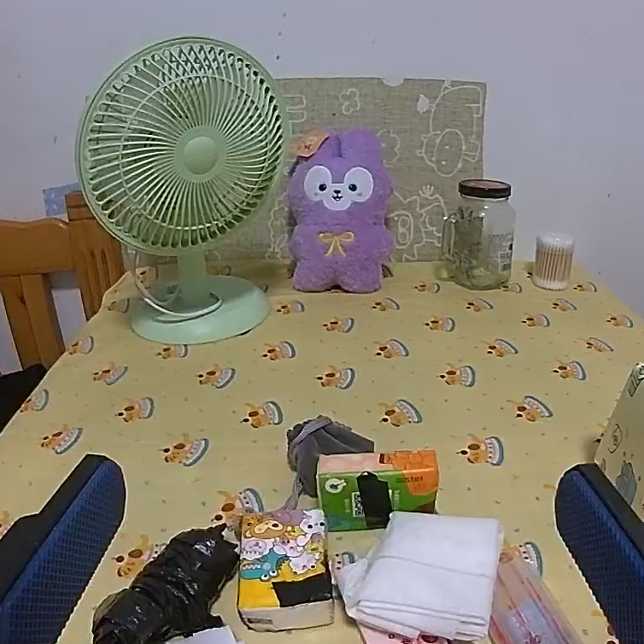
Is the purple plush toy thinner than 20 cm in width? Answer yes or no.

yes

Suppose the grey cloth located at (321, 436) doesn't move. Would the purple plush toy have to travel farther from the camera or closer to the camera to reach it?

closer

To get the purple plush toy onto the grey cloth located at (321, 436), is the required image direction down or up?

down

